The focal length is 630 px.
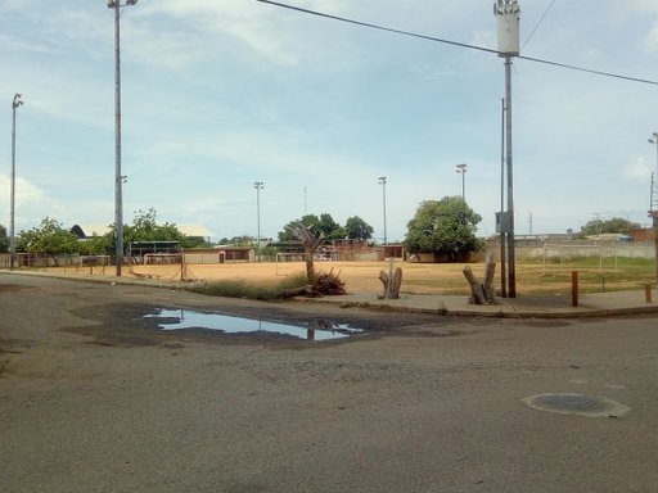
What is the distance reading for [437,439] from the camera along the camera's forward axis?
223 inches

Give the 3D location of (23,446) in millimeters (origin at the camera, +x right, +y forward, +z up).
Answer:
(-2736, 5613, -1792)

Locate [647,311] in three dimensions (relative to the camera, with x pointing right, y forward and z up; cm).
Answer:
(836, 1690, -171)

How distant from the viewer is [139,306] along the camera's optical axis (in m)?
19.4

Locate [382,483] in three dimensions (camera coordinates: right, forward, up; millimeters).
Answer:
(389, 4649, -1734)

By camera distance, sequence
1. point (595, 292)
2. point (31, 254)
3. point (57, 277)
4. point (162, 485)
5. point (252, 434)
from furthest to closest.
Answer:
point (31, 254) > point (57, 277) > point (595, 292) > point (252, 434) > point (162, 485)

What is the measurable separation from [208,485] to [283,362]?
514cm

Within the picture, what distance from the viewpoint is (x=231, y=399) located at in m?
7.27

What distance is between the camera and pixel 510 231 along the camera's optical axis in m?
19.9

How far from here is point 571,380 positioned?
322 inches

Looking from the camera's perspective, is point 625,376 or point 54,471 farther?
point 625,376

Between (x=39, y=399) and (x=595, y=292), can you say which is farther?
(x=595, y=292)

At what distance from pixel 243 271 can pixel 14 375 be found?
138 ft

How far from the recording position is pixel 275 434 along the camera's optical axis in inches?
232

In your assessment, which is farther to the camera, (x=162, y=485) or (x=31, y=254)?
(x=31, y=254)

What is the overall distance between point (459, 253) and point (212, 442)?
74789 millimetres

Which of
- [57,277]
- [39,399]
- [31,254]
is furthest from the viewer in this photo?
[31,254]

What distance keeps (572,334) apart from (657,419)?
6711 millimetres

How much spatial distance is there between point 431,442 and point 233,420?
2.02m

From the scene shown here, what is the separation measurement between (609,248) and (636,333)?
55896 millimetres

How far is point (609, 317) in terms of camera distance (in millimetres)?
16194

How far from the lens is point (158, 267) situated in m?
62.2

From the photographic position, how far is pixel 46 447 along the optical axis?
5.56 meters
